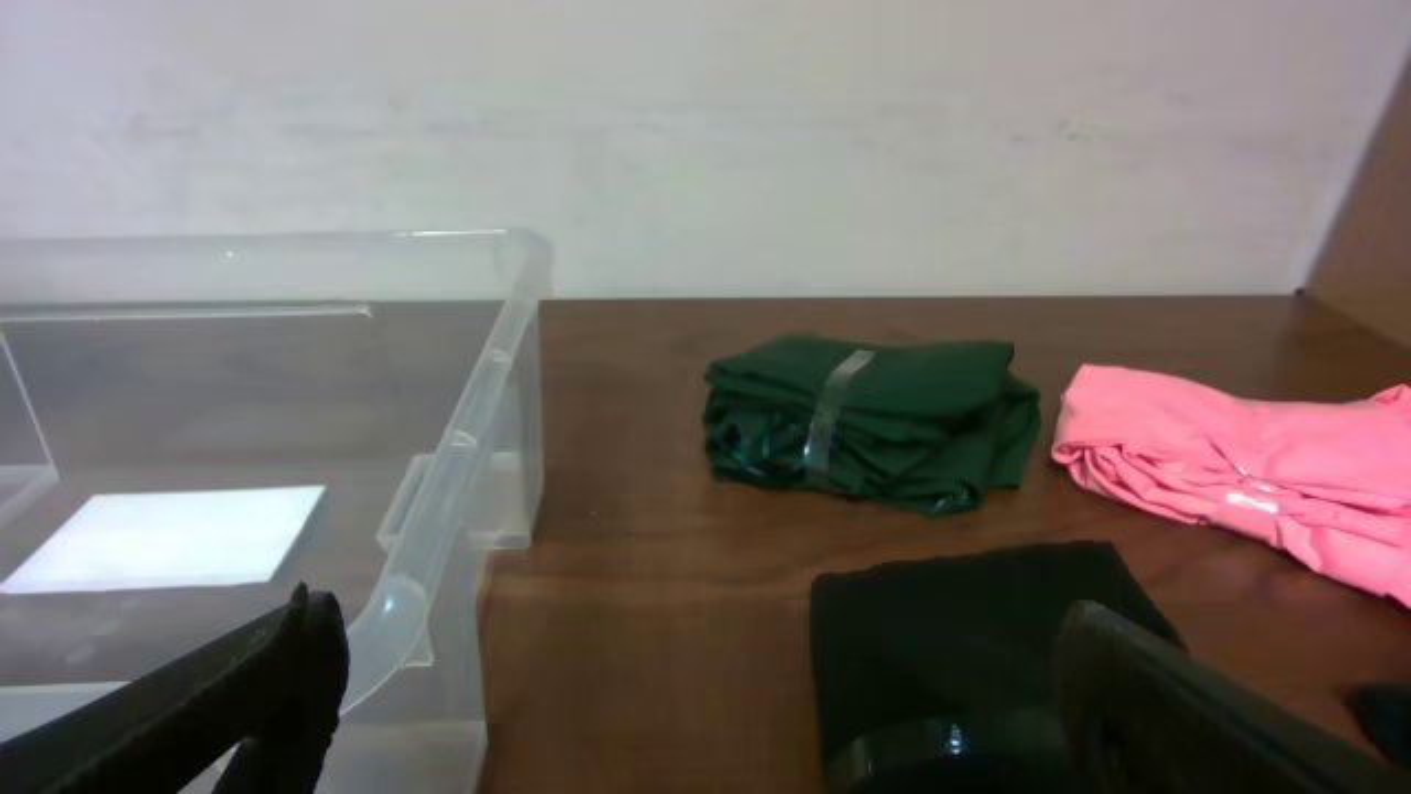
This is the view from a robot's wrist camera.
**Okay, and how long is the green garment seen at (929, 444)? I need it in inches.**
7.6 inches

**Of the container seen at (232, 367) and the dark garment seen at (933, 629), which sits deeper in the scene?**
The container

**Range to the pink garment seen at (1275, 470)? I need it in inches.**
13.6 inches

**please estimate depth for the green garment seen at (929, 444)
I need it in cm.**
36.6 centimeters

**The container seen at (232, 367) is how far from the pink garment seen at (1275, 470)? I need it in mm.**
528 millimeters

